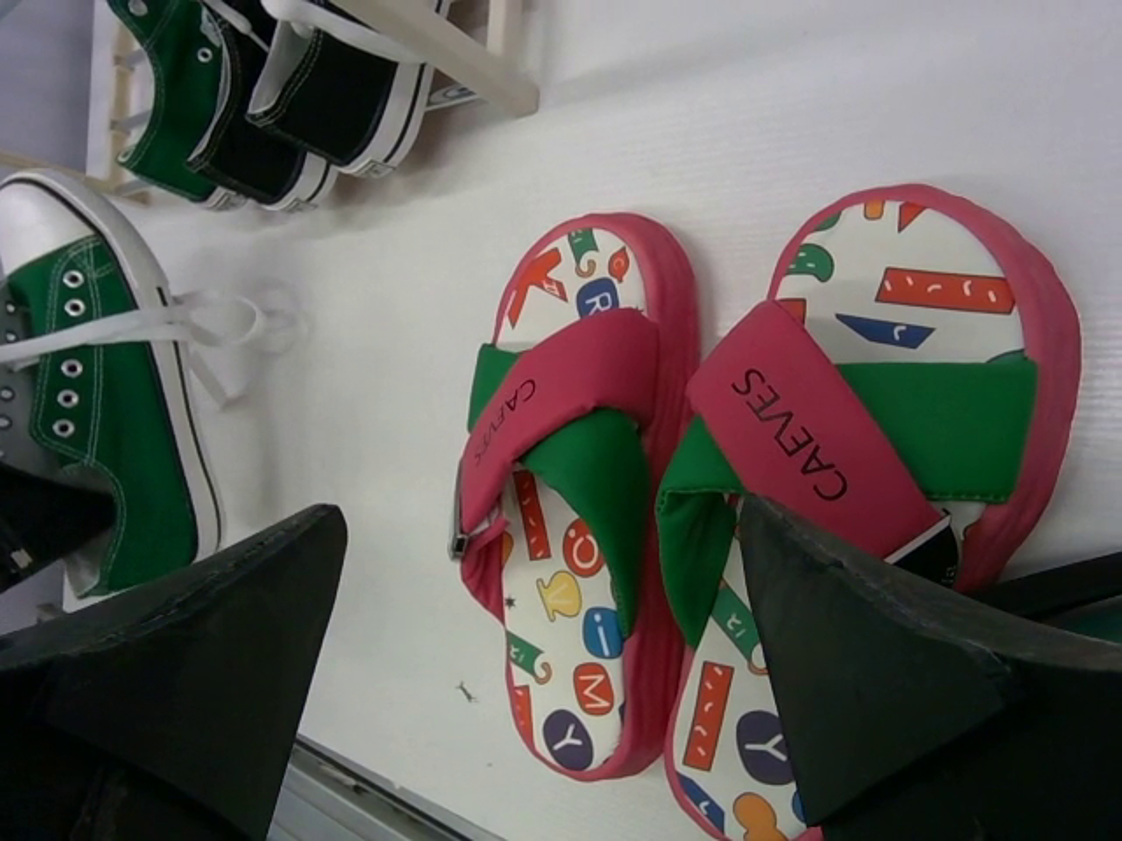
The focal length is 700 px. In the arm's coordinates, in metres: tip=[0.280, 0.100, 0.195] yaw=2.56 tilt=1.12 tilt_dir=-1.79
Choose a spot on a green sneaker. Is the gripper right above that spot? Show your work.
Green sneaker: at (111, 403)
Going straight down, the gripper lands at: (790, 510)
Gap right in the image ≈ -0.351 m
Gap up in the image ≈ 0.064 m
Image right, in the arm's axes = (cos(yaw), sin(yaw)) = (cos(2.56), sin(2.56)) = (-0.836, 0.549)
Image up, in the arm's axes = (-sin(yaw), cos(yaw)) = (-0.549, -0.836)
Move = gap right × image right + gap up × image up = -0.351 × (-0.836, 0.549) + 0.064 × (-0.549, -0.836) = (0.258, -0.246) m
New position = tip + move = (0.280, 0.100) + (0.258, -0.246) = (0.538, -0.146) m
Distance to move = √(0.258² + (-0.246)²) = 0.356 m
Lined up (within 0.02 m)? 0.356 ≥ 0.02, so no
